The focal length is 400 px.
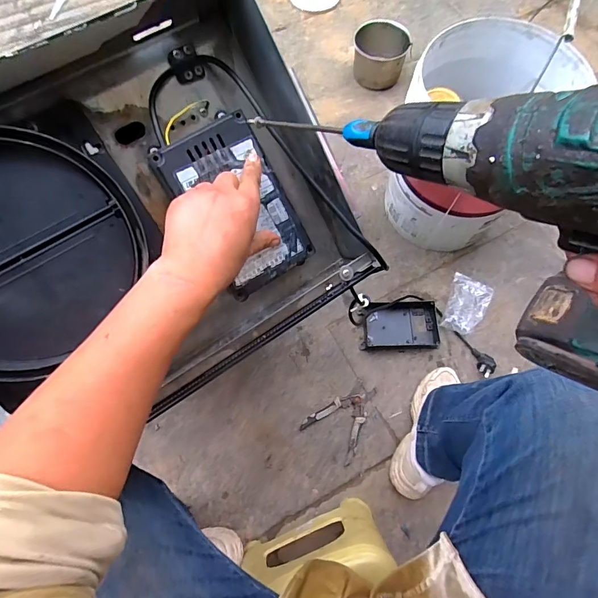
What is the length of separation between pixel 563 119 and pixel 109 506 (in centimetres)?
31.4

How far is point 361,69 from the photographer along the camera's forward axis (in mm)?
1177

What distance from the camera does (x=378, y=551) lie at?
1.846 ft

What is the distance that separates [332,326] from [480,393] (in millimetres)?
417

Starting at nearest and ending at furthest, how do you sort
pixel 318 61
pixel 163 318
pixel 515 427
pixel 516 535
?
1. pixel 163 318
2. pixel 516 535
3. pixel 515 427
4. pixel 318 61

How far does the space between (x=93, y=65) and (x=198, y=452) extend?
26.65 inches

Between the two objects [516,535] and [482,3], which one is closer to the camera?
[516,535]

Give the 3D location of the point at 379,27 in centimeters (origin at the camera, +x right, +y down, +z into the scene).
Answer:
(23.3, -78.6, 116.1)

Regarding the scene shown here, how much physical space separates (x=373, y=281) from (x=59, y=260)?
2.349ft

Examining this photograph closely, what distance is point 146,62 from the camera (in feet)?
1.311

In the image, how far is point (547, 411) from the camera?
41.0 centimetres

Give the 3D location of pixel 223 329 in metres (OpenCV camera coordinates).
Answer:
(-0.085, 0.034, 0.453)

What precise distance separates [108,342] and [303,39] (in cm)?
132.9

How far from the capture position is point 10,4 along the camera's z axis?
131.1 centimetres

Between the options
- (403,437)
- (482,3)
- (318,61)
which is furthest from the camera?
(482,3)

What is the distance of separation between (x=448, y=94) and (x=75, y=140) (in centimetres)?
67.0

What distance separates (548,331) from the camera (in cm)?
28.3

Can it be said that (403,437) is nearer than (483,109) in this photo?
No

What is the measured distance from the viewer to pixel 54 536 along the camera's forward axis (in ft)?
0.687

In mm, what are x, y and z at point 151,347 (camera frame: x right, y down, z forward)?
(-103, 34, 281)

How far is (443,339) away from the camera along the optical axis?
0.905 m

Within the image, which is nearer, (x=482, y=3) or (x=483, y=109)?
(x=483, y=109)

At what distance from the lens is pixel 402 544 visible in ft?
2.489
